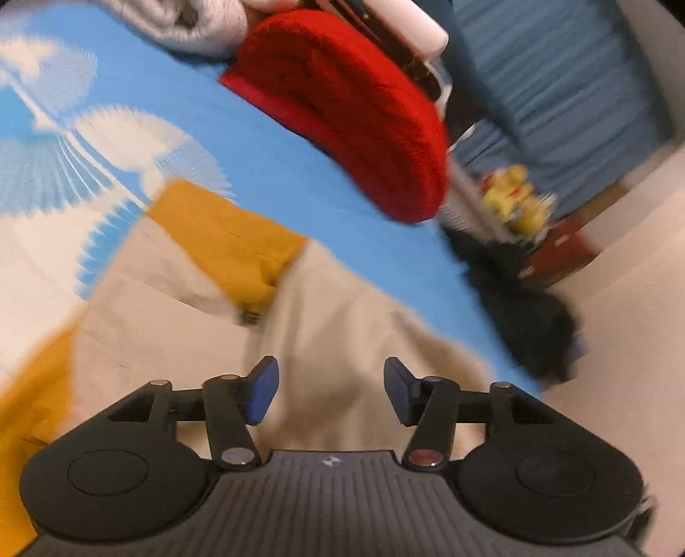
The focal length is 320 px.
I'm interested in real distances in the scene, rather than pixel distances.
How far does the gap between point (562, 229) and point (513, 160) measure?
57.1cm

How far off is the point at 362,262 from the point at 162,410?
1.523 ft

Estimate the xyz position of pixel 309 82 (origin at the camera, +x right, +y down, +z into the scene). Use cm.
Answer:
(-5.2, -38.8, 52.1)

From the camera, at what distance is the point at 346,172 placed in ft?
2.197

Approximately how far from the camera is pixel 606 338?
115.6cm

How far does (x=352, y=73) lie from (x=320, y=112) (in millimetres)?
113

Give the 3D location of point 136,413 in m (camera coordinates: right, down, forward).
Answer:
(-0.059, 0.038, 0.075)

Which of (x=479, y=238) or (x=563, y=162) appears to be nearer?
(x=479, y=238)

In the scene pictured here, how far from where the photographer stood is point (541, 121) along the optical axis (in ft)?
4.780

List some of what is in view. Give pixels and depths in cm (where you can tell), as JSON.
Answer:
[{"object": "bedsheet", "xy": [273, 163], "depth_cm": 49.2}, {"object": "beige-and-mustard garment", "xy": [342, 326]}]

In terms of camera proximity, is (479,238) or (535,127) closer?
(479,238)

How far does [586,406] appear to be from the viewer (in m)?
1.058

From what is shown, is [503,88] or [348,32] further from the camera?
[503,88]

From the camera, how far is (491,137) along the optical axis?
158.7 cm

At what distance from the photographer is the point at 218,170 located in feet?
1.263

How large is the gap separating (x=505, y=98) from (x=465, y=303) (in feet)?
4.766

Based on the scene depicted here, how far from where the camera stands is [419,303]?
1.938 feet

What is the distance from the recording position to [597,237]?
126.6 cm
